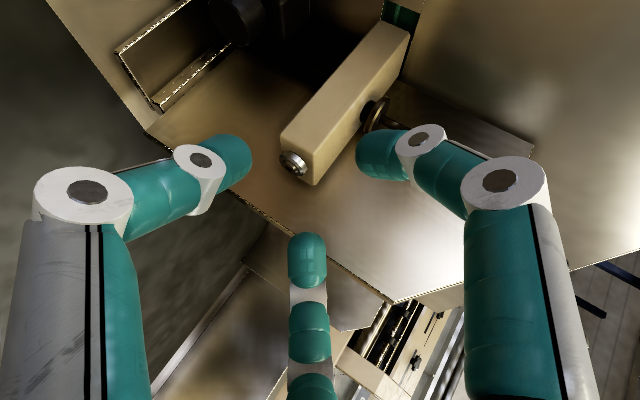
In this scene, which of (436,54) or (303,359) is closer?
(303,359)

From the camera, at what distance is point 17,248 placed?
0.707 ft

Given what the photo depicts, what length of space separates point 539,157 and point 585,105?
0.053 m

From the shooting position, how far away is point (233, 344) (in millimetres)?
661

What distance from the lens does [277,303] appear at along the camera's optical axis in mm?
696

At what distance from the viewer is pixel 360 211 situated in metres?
0.204

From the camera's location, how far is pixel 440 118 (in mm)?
236

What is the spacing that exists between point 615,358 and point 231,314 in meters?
5.931

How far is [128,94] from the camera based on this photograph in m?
0.226

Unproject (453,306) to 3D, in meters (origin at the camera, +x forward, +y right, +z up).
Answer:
(0.586, 0.240, -0.192)

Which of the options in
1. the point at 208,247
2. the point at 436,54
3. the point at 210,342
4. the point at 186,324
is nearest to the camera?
the point at 436,54

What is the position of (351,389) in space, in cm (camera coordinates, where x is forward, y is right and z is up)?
(418.0, 40.4, -243.2)

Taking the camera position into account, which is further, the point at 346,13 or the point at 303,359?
the point at 346,13

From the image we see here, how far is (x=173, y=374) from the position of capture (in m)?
0.637

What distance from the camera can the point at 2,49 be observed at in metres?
0.156

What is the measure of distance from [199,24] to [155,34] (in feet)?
0.124

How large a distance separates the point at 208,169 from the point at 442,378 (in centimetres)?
507.6

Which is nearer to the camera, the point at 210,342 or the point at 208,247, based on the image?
the point at 208,247

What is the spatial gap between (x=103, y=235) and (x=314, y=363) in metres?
0.094

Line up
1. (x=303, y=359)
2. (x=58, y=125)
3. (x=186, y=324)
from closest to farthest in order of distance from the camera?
1. (x=303, y=359)
2. (x=58, y=125)
3. (x=186, y=324)

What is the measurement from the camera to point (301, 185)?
211mm

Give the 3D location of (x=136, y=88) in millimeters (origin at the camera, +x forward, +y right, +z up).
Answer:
(229, -129, 78)

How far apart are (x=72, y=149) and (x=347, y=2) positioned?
0.211 m
